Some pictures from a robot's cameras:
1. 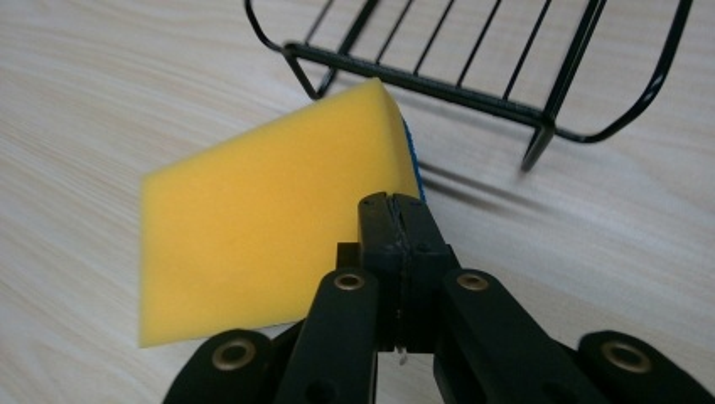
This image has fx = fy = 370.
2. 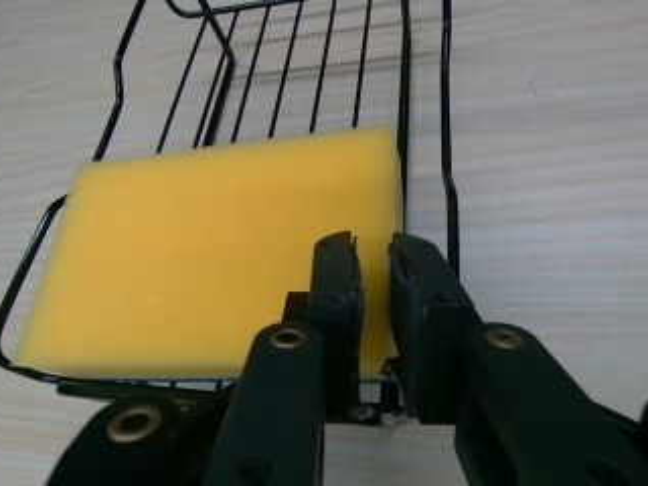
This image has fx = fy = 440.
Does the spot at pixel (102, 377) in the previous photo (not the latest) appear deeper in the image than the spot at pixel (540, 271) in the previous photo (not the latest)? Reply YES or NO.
YES
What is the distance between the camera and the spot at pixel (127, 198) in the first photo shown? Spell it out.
twenty centimetres
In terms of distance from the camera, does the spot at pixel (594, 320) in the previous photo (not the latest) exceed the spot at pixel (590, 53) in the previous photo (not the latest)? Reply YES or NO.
NO
